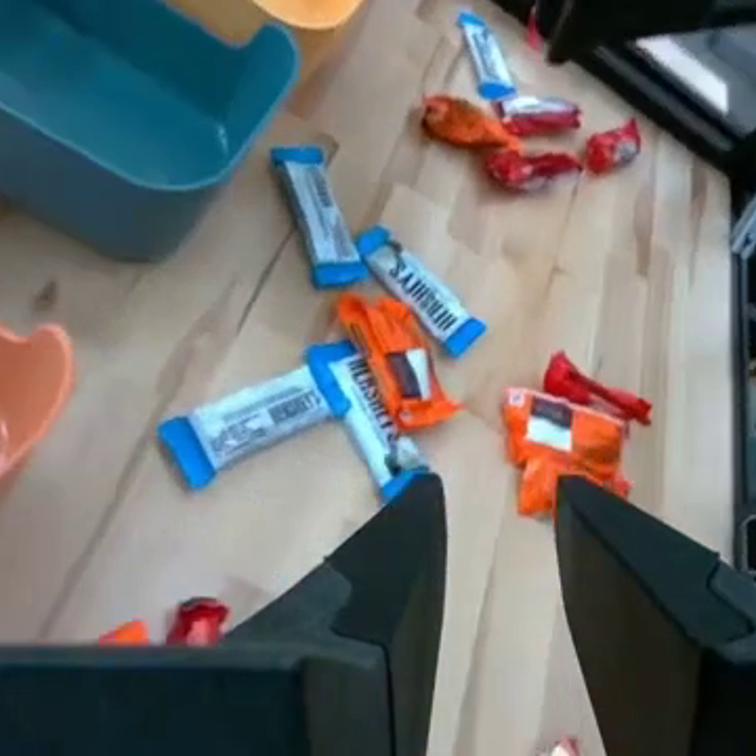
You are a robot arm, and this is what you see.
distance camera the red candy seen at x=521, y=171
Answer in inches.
About 20.1 in.
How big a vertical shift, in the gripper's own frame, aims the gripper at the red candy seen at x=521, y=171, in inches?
Up 1.3 in.
